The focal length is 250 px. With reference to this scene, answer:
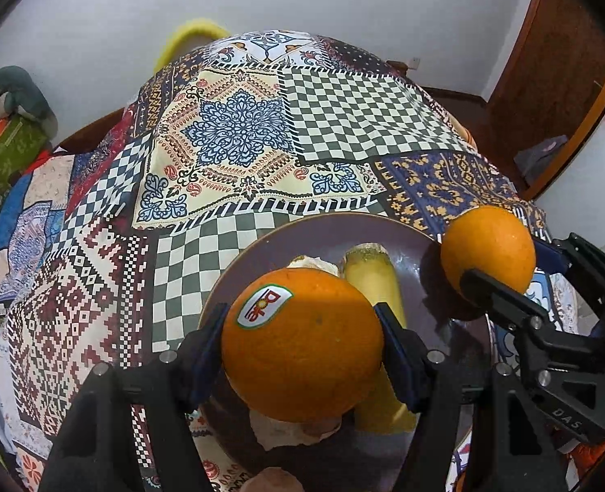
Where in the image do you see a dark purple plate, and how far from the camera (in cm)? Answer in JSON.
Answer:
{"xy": [314, 234], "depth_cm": 16.4}

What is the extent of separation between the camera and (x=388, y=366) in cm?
8.5

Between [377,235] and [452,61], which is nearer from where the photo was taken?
[377,235]

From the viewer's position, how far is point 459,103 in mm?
1432

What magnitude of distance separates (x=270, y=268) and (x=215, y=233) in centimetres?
5.8

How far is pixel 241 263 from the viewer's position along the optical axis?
15.3 cm

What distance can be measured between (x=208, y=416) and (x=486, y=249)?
172mm

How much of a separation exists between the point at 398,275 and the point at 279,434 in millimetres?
124

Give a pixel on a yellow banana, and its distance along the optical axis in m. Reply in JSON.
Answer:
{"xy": [374, 273], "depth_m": 0.137}

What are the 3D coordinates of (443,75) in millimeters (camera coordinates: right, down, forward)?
(1003, -1206, 1264)

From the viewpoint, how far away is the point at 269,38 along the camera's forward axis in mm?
323

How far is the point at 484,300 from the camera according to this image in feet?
0.320

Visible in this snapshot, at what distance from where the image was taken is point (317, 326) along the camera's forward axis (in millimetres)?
78

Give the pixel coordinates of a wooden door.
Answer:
(547,82)

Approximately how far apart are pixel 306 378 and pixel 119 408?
0.202 ft

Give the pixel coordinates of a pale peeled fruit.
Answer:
[314,262]

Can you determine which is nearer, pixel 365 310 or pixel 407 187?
pixel 365 310

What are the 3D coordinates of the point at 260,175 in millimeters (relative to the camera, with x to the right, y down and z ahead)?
(-37, -62, 214)

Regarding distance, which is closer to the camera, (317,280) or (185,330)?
(317,280)

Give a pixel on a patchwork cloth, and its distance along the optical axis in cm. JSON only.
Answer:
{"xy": [237, 135], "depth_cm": 24.4}

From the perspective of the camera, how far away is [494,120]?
4.546 ft

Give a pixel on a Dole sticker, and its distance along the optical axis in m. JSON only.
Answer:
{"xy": [265, 306], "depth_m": 0.082}

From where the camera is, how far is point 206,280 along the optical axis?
0.159m
